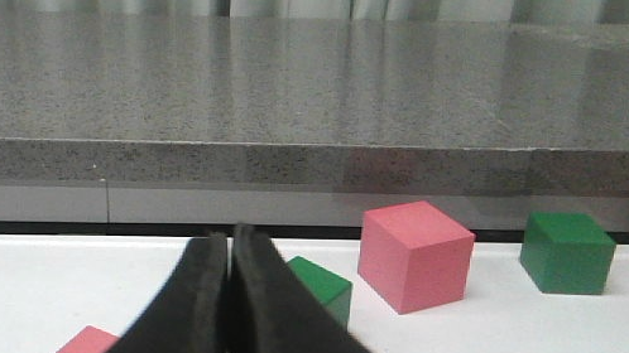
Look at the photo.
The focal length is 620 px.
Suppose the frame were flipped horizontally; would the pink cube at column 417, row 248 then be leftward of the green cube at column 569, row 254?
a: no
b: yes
a
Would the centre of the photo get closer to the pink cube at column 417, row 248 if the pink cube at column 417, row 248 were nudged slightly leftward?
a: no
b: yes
b
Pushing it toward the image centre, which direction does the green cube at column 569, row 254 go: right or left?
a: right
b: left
b
